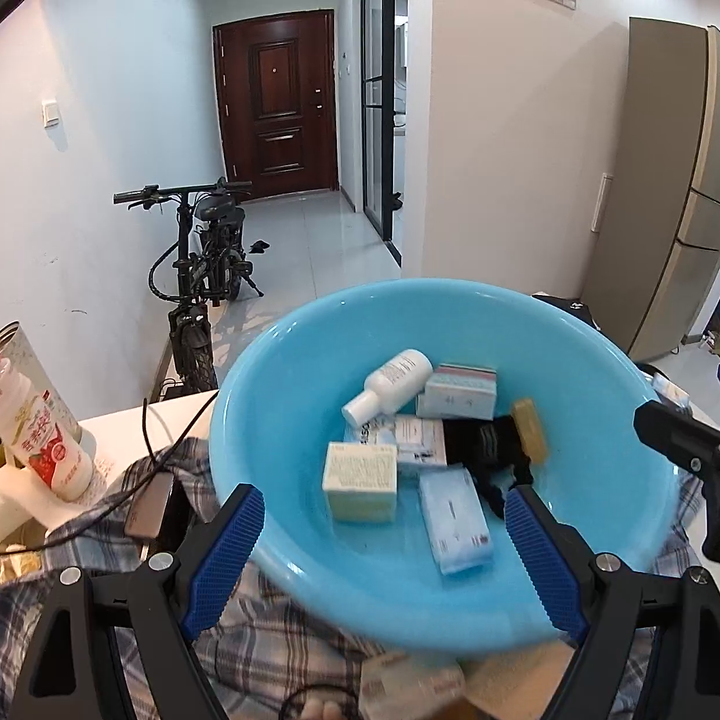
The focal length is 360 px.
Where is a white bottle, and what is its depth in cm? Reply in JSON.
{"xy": [402, 378], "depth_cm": 30.3}
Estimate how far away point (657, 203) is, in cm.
102.0
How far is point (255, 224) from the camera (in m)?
2.784
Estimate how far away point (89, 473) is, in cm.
28.0
